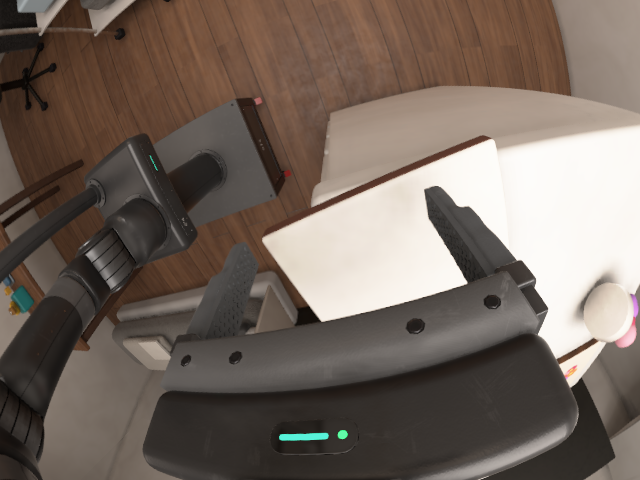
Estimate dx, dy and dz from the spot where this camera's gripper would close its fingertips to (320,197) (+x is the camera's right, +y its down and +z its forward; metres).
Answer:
(-0.009, -0.027, 0.048)

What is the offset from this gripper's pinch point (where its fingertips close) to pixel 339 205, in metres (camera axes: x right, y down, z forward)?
(0.004, -0.017, 0.025)

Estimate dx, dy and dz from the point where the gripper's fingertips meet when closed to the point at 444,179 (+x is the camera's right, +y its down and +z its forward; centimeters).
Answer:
(7.7, -3.5, 1.0)

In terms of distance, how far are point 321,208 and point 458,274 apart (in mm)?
132

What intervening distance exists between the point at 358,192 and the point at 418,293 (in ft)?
0.356

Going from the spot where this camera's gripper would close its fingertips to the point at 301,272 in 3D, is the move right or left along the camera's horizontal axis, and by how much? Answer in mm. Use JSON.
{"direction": "left", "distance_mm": 24}

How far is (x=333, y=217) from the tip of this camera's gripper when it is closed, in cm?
3.1

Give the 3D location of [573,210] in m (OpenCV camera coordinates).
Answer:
(0.266, -0.031, 0.183)

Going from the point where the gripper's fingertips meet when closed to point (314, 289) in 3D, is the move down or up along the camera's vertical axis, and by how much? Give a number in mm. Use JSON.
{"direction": "down", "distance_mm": 48}

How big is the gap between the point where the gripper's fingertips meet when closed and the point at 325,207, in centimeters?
3.4

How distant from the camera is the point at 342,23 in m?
0.939

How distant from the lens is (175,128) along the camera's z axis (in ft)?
4.013

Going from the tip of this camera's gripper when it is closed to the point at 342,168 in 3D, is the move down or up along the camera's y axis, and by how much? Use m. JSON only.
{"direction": "up", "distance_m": 0.072}

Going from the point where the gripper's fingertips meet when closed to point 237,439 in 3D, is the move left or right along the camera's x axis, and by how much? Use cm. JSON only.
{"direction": "left", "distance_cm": 2.8}

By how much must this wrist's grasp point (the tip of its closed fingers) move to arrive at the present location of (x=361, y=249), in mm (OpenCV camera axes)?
(22, 13, 43)

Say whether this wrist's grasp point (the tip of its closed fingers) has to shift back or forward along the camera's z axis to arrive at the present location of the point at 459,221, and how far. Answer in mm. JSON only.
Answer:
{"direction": "back", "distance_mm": 51}

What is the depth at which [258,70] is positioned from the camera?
1.075 meters

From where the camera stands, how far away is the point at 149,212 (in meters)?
0.542

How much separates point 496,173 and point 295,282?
0.593ft

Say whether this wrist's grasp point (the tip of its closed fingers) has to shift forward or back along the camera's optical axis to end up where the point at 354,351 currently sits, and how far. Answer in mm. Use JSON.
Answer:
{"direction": "back", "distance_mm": 95}
